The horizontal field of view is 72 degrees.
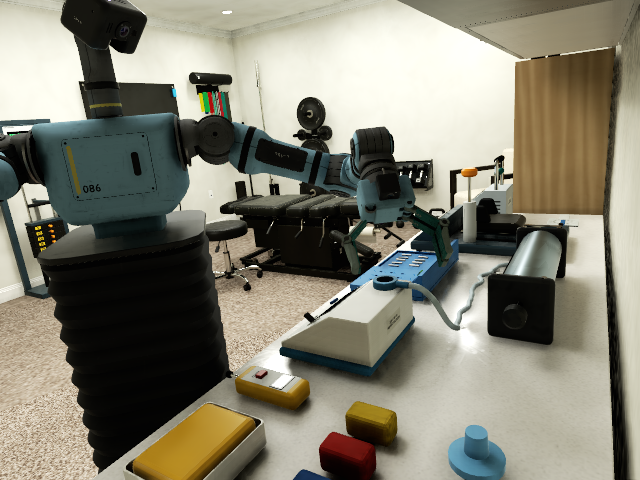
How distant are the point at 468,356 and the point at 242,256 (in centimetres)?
417.1

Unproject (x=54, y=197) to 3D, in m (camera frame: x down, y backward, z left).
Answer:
(-0.085, -0.874, 0.530)

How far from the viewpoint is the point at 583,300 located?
39.89 inches

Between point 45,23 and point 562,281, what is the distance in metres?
5.08

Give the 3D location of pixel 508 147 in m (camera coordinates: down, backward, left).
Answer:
(-1.035, -4.898, -2.109)

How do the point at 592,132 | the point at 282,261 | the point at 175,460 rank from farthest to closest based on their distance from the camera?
the point at 282,261 → the point at 592,132 → the point at 175,460

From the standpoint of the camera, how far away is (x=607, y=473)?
542mm

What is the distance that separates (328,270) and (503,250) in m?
2.60

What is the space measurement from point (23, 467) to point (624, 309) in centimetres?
234.0

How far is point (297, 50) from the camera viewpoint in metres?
5.93

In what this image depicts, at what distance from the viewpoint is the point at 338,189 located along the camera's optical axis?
37.65 inches

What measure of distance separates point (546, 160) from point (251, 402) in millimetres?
1629

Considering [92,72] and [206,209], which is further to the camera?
[206,209]

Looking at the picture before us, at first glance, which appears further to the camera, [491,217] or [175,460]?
[491,217]

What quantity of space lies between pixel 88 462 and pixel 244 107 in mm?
5598

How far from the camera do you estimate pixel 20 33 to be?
4101mm

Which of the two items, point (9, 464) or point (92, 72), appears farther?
point (9, 464)

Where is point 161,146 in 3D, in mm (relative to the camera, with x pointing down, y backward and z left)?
(-190, -891, 323)

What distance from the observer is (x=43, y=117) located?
4.31m

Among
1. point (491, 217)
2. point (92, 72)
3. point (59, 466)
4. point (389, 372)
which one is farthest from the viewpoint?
point (59, 466)

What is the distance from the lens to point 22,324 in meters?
3.52

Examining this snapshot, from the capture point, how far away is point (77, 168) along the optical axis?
2.825ft

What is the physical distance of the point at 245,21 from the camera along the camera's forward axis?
231.61 inches
